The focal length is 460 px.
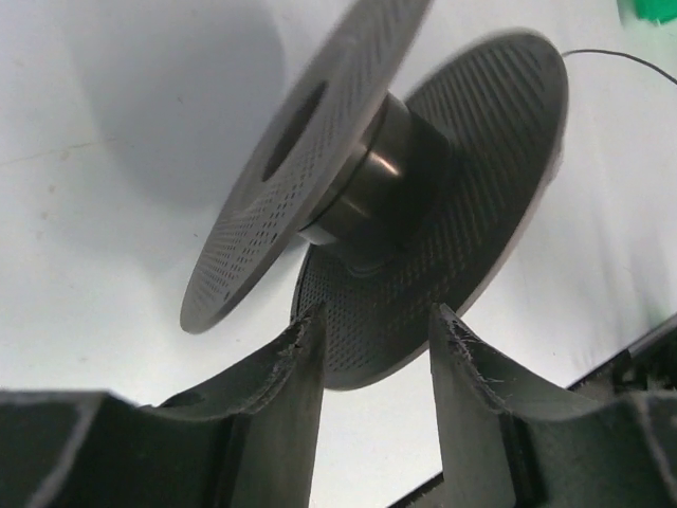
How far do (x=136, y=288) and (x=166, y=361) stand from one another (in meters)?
0.048

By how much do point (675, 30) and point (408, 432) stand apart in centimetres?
52.9

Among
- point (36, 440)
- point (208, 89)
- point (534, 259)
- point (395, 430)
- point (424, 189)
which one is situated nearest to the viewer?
point (36, 440)

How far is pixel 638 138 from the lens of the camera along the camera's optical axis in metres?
0.459

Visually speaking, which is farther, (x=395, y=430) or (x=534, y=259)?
(x=534, y=259)

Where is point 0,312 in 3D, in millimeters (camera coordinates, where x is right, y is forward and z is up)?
(-179, 260, -31)

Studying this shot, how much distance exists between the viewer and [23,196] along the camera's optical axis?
0.262 metres

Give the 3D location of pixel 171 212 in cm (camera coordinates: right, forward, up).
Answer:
(-10.1, 29.0, 2.6)

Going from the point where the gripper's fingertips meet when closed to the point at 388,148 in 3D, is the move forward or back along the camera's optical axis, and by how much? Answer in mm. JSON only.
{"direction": "forward", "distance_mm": 29}

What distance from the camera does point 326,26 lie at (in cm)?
32.4

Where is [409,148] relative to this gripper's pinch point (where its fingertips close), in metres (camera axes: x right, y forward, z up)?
(0.016, 0.033, 0.062)

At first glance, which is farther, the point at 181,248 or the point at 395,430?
the point at 395,430

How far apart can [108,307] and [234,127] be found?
13.3 cm

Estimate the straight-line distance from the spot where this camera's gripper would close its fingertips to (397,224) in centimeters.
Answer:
5.0

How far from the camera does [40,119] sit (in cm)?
26.4

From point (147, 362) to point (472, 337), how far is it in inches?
9.28

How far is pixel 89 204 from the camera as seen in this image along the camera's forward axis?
0.897 ft

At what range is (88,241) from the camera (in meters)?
0.274

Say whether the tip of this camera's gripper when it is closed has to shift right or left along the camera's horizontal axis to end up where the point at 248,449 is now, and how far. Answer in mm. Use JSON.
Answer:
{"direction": "left", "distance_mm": 25}

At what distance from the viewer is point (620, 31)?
0.444 m

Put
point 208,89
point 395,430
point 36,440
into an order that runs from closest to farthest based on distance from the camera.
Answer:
point 36,440 → point 208,89 → point 395,430

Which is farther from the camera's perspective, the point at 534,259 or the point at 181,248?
the point at 534,259

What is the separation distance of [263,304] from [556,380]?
29.7 cm

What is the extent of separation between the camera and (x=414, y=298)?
16.7cm

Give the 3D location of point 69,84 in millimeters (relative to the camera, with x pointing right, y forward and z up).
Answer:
(-150, 269, 95)

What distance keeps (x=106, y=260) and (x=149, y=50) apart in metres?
0.128

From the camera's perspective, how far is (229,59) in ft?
0.986
